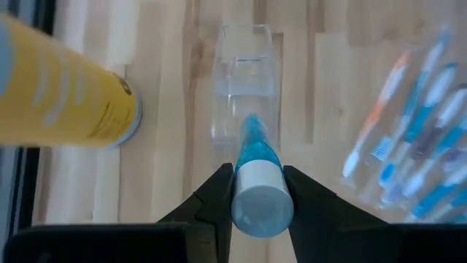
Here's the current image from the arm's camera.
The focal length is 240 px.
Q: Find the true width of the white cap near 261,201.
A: 2.0 centimeters
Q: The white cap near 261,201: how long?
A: 2.9 centimeters
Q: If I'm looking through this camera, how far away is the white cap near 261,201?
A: 8.0 centimeters
